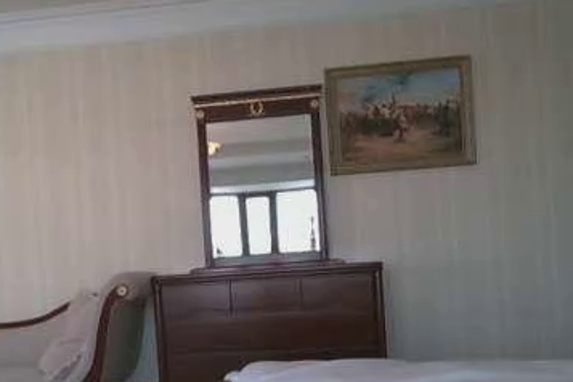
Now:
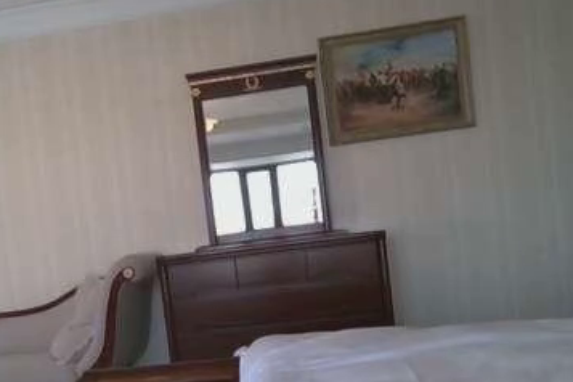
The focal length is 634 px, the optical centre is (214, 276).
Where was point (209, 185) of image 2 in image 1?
[208, 208]
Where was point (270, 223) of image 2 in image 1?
[267, 249]
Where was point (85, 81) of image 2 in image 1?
[91, 97]
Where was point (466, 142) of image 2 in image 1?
[466, 179]
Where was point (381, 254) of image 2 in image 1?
[376, 286]
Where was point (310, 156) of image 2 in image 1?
[310, 185]
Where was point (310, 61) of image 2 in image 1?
[315, 91]
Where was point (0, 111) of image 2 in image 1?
[4, 122]
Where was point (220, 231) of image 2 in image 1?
[217, 254]
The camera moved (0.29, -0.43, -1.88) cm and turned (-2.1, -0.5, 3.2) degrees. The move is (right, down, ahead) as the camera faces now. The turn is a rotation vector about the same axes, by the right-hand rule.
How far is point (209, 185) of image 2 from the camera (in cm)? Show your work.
Same point in image 1: (208, 208)
Lens distortion: small
Corrected for the turn = (208, 208) rotated by (2.1, 0.5, -3.2) degrees = (209, 185)
Disparity in x = 209 - 209 = 0 px, too small to triangulate
Estimated depth: about 362.8 cm
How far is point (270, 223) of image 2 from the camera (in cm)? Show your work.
Same point in image 1: (267, 249)
Lens distortion: small
Corrected for the turn = (267, 249) rotated by (2.1, 0.5, -3.2) degrees = (270, 223)
Disparity in x = 270 - 270 = 0 px, too small to triangulate
Estimated depth: about 362.9 cm
